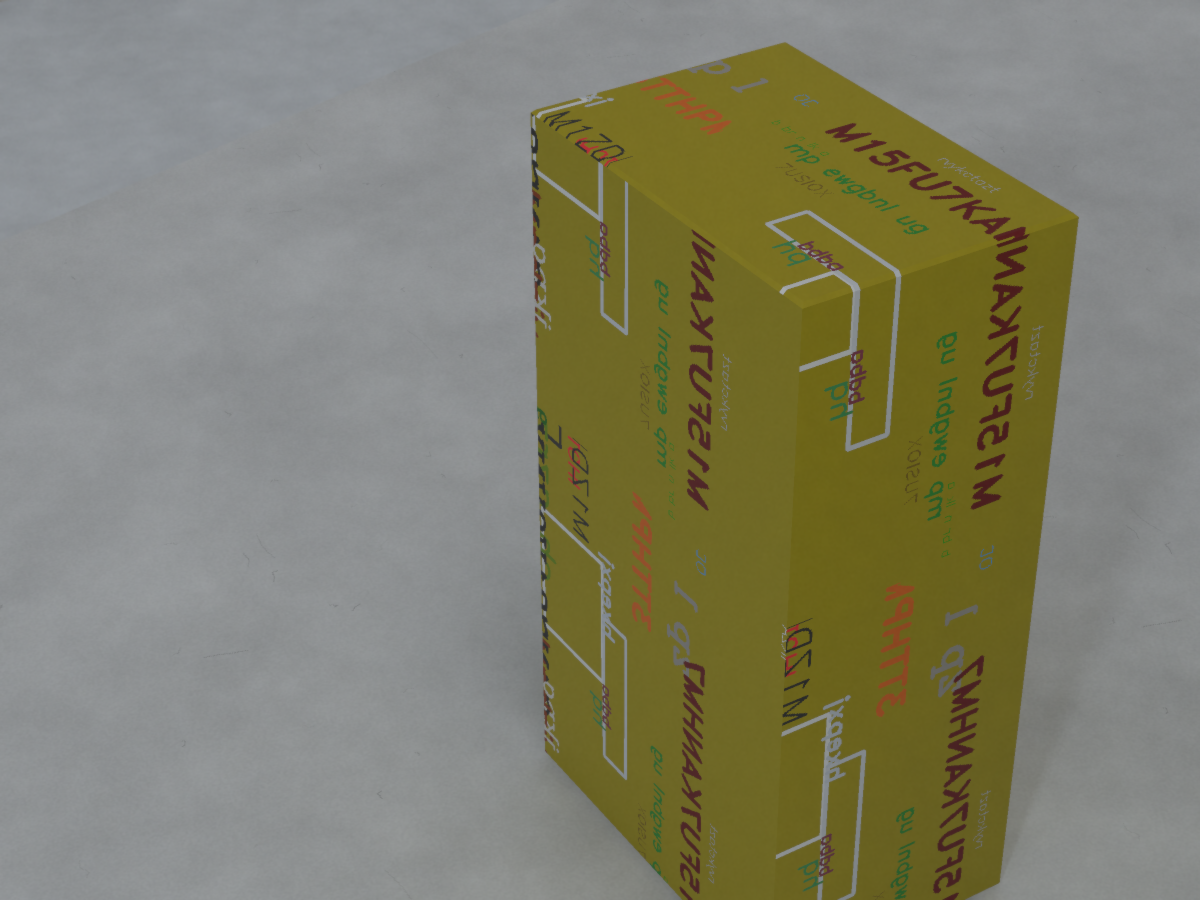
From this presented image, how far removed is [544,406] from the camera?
506mm

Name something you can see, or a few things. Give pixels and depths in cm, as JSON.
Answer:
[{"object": "box", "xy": [790, 477], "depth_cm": 42.7}]

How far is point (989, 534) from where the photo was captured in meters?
0.46

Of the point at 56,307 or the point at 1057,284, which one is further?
the point at 56,307

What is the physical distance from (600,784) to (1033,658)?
0.397ft

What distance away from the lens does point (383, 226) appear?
30.73 inches

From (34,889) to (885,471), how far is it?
217 millimetres

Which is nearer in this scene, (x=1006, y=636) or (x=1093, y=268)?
(x=1006, y=636)

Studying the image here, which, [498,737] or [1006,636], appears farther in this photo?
[498,737]

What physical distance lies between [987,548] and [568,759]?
0.426ft

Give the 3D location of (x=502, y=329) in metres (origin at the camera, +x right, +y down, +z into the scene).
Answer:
(-0.030, -0.037, 0.725)

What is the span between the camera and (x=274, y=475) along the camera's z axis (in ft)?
2.17

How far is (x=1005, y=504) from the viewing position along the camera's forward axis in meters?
0.46

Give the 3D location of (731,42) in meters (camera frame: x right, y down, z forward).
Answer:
(0.050, -0.153, 0.901)

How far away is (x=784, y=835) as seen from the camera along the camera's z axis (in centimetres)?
47.4

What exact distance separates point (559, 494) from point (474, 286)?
24.4 cm

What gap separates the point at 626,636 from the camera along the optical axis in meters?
0.51

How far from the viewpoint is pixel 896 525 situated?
1.468 ft
